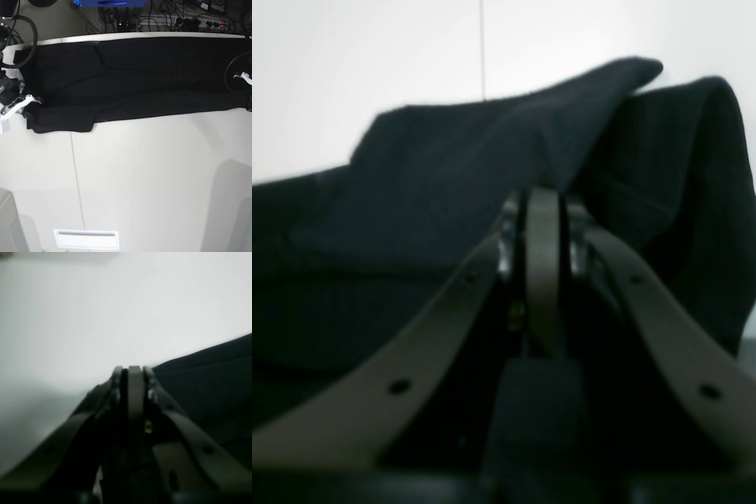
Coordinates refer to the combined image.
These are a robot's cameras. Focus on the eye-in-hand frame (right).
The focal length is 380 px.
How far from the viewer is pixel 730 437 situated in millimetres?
46

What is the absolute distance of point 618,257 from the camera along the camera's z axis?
0.09 meters

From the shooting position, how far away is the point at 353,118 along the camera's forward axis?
0.30 m

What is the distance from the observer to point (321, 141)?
30.5 cm

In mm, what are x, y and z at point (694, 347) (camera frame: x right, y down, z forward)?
(33, 16, 62)

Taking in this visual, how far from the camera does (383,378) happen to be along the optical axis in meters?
0.06

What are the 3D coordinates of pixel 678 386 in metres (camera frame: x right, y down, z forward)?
(0.027, 0.020, 0.055)

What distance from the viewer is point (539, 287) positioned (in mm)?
95

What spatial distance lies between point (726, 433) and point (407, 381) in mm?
46

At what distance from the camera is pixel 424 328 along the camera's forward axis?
7.3 centimetres

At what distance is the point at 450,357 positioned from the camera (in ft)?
0.21

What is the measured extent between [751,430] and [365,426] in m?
0.05

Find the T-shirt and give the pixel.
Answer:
(439, 168)

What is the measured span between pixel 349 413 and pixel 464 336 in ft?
0.07
